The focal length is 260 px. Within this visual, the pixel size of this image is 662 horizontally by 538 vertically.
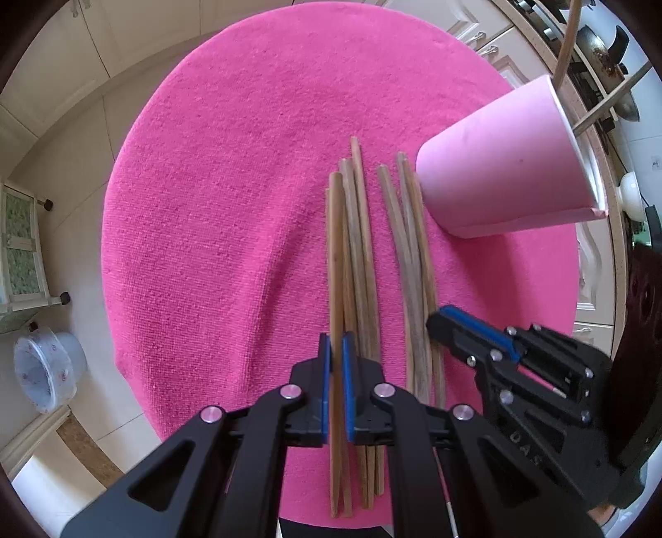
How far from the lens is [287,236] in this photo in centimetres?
12.3

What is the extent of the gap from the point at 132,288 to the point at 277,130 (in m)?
0.113

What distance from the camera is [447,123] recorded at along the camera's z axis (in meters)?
0.167

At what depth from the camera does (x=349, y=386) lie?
83 millimetres

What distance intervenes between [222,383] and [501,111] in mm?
192

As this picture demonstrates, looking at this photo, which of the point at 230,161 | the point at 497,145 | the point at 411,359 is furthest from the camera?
the point at 411,359

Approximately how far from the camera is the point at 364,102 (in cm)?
14.1

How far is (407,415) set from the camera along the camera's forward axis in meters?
0.065

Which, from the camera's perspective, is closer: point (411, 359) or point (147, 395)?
point (147, 395)

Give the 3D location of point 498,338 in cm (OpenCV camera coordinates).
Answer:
(8.9, 3.3, 11.3)

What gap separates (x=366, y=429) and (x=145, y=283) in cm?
11.5

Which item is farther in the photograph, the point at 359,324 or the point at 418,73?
the point at 418,73

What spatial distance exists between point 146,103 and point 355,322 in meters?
0.190

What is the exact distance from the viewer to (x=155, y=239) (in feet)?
0.336

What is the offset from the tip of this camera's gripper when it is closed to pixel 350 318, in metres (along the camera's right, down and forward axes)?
(0.009, -0.013, 0.000)

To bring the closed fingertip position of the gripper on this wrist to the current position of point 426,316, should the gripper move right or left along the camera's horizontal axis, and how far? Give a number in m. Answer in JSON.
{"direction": "right", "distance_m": 0.058}

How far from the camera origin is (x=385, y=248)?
5.69 inches

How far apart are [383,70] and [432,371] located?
0.226 metres

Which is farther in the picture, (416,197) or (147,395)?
(416,197)

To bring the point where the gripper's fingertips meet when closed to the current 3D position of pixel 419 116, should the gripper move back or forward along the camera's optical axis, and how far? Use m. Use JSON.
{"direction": "forward", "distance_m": 0.026}

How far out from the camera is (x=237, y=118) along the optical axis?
0.115 m

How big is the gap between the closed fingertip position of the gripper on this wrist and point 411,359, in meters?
0.053

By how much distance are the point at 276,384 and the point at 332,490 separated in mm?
86

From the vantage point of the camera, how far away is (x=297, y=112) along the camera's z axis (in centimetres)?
12.6

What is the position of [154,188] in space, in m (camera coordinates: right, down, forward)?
(-0.090, -0.045, 0.101)

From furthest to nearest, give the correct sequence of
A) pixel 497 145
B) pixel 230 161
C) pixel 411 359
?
pixel 411 359 > pixel 230 161 > pixel 497 145

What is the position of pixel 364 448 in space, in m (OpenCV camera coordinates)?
(0.021, 0.109, 0.135)
